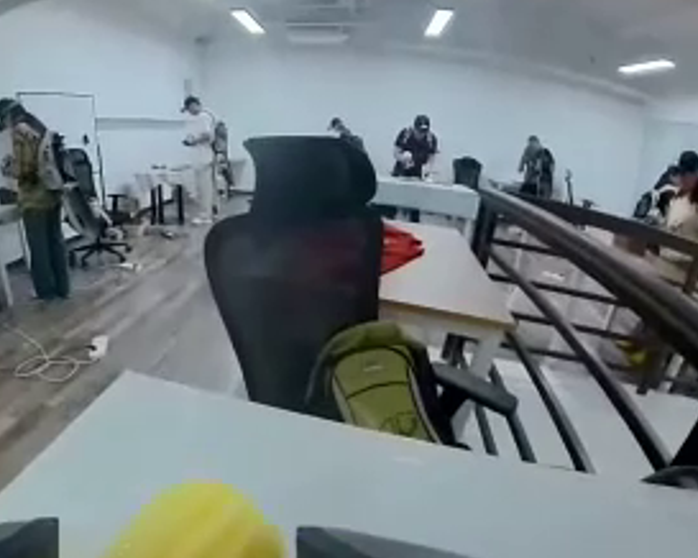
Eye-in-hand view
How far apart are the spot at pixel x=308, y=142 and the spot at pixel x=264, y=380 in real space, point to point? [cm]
~47.7 cm
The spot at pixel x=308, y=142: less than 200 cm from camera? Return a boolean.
true
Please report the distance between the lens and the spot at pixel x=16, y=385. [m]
~1.383 m
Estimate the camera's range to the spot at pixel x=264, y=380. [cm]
~72.6 cm
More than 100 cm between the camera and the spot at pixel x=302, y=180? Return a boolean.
false
